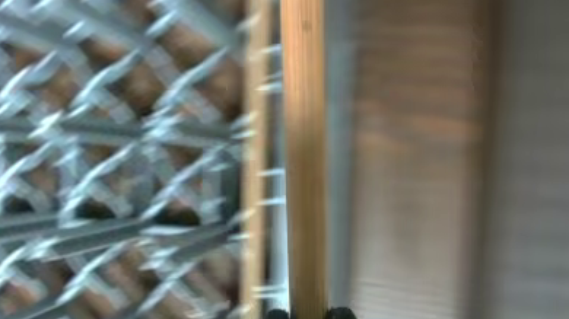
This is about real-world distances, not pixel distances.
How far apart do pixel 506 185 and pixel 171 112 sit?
7.33 inches

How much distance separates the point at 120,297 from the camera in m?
0.28

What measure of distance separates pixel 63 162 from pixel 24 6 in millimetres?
95

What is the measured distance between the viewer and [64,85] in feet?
0.93

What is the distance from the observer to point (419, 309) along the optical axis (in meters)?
0.25

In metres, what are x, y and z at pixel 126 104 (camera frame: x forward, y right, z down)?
(0.276, -0.091, -0.032)

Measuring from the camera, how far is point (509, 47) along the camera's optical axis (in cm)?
24.4

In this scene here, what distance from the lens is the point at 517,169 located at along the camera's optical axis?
0.24m

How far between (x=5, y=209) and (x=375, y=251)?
0.22 m

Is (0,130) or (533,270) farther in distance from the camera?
(0,130)

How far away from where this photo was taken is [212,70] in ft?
0.88

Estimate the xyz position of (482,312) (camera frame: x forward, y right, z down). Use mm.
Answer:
(245, 105, 81)

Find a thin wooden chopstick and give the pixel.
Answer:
[301, 109]

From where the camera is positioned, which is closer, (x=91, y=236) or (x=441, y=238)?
(x=441, y=238)

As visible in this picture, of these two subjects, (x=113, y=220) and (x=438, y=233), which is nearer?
(x=438, y=233)

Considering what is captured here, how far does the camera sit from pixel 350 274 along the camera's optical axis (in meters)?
0.26

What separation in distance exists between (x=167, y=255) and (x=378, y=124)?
0.14 m

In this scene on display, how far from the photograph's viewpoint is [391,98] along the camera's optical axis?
0.852ft
